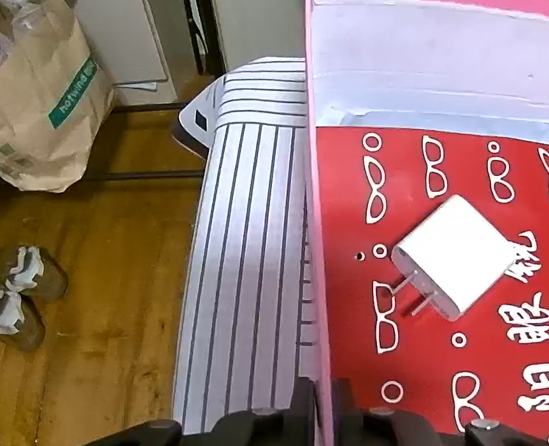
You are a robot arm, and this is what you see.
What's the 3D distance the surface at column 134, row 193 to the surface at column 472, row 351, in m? about 1.034 m
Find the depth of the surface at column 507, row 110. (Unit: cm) about 24.9 cm
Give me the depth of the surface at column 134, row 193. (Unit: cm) about 112.8 cm
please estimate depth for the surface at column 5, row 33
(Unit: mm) about 793 mm
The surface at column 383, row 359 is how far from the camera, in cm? about 20.3 cm
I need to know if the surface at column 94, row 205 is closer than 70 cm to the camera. no
